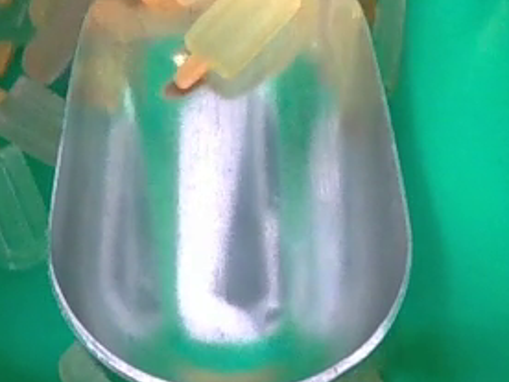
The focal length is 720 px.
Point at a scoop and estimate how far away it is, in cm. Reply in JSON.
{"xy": [231, 233], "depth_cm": 11.7}
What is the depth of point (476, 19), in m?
0.126
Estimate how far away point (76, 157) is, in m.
0.124
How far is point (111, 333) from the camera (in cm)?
11.0
